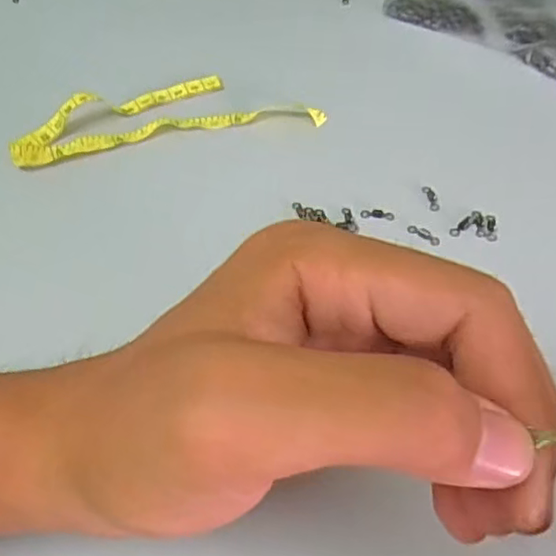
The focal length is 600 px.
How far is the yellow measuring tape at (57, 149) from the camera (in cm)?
32.0
